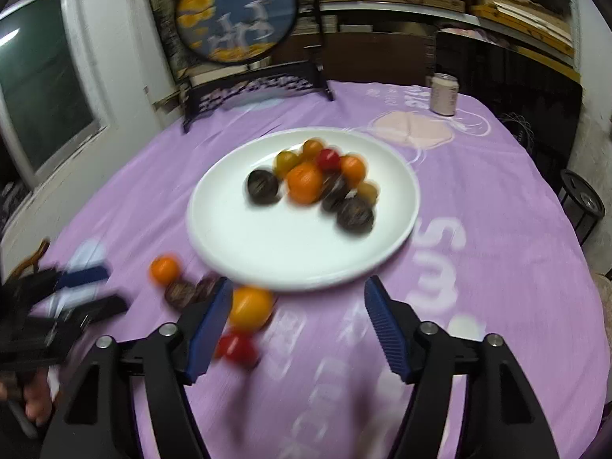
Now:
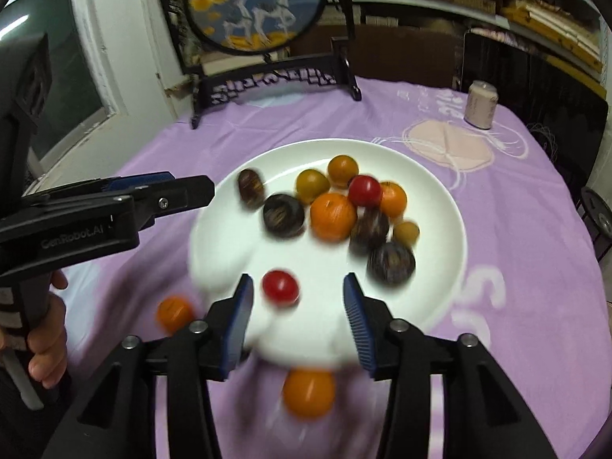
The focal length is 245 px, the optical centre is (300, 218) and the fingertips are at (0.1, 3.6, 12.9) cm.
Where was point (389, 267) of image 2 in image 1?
[350, 215]
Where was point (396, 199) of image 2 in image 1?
[358, 165]
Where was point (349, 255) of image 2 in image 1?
[320, 212]
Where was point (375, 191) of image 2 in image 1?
[337, 158]
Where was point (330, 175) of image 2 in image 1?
[303, 155]
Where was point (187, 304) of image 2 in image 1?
[177, 261]
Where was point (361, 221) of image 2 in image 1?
[327, 182]
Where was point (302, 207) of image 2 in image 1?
[276, 178]
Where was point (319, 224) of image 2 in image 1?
[293, 189]
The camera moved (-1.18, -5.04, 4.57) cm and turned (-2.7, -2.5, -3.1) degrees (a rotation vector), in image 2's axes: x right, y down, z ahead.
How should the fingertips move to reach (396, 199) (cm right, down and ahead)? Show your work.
In image 1: (358, 165)
Lens distortion: small
Without the rotation = (358, 165) rotated by (2.7, 2.5, 3.1) degrees = (373, 156)
Shift in y = 156 - 199 = -43 px
Pixels from centre = 156 - 218 = -62 px
Depth = (focal length · move down - pixels from centre · move ahead) / shift = (245 · (-5.04) - (-62) · 4.57) / (-43) = (-1234.8 - (-283.34)) / (-43) = -951.46 / (-43) = 22.1 cm
Right of the camera ≈ 9.1 cm
Down from the camera ≈ -1.8 cm
Offset = (right, down, depth) - fingertips = (9.1, -1.8, 22.1) - (0.1, 3.6, 12.9) = (9.0, -5.4, 9.2) cm
Would the fingertips close on that exact spot? no
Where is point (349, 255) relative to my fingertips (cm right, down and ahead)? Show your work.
In image 1: (320, 212)
Lens distortion: small
Without the rotation = (320, 212) rotated by (2.7, 2.5, 3.1) degrees = (331, 202)
Shift in y = 202 - 255 = -53 px
Pixels from centre = 202 - 218 = -16 px
Depth = (focal length · move down - pixels from centre · move ahead) / shift = (245 · (-5.04) - (-16) · 4.57) / (-53) = (-1234.8 - (-73.12)) / (-53) = -1161.68 / (-53) = 21.9 cm
Right of the camera = (x - centre x) · depth / focal length = (349 - 300) · 21.9 / 245 = 4.4 cm
Down from the camera = (y - centre y) · depth / focal length = (255 - 218) · 21.9 / 245 = 3.3 cm
Offset = (right, down, depth) - fingertips = (4.4, 3.3, 21.9) - (0.1, 3.6, 12.9) = (4.3, -0.3, 9.0) cm
Would the fingertips close on that exact spot? no
